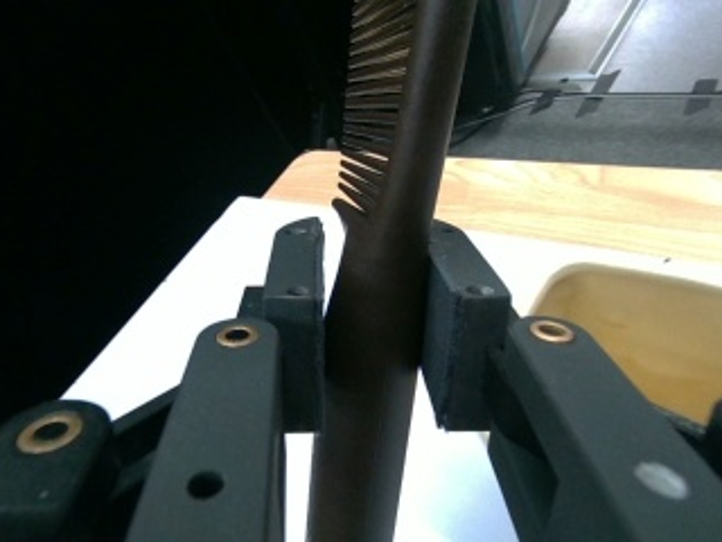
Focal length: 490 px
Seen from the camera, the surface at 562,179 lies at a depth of 39.8 centimetres.
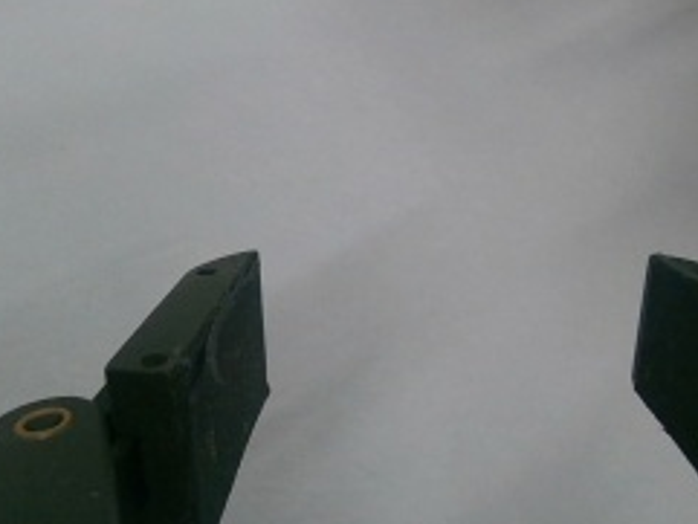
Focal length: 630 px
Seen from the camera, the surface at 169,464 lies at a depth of 6.9 centimetres.
